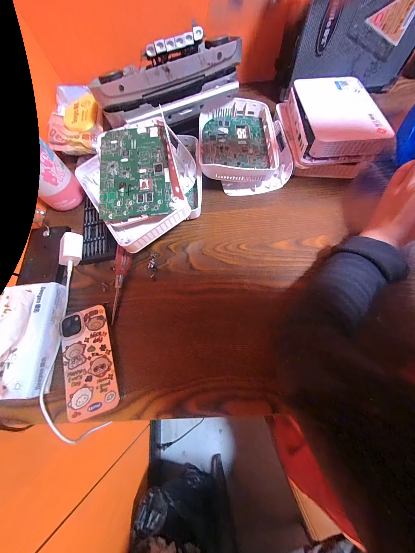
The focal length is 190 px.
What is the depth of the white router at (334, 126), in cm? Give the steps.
Edge pixels: (291, 121), (388, 122)
Actual size parallel to the image plane ≈ 17.0 cm
Size in pixels = √((388 − 291)² + (122 − 121)²) = 97 px
Depth = focal length × actual size / size in pixels = 190 × 17.0 / 97 = 33.3 cm
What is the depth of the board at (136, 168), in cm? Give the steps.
Edge pixels: (134, 127), (134, 218)
Actual size parallel to the image plane ≈ 14.0 cm
Size in pixels = 218 − 127 = 91 px
Depth = focal length × actual size / size in pixels = 190 × 14.0 / 91 = 29.2 cm
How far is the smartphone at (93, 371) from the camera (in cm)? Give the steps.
Edge pixels: (77, 311), (95, 416)
Actual size parallel to the image plane ≈ 15.4 cm
Size in pixels = √((95 − 77)² + (416 − 311)²) = 107 px
Depth = focal length × actual size / size in pixels = 190 × 15.4 / 107 = 27.3 cm
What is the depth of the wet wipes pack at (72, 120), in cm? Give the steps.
Edge pixels: (76, 85), (76, 156)
Actual size parallel to the image plane ≈ 14.9 cm
Size in pixels = 156 − 85 = 71 px
Depth = focal length × actual size / size in pixels = 190 × 14.9 / 71 = 39.9 cm
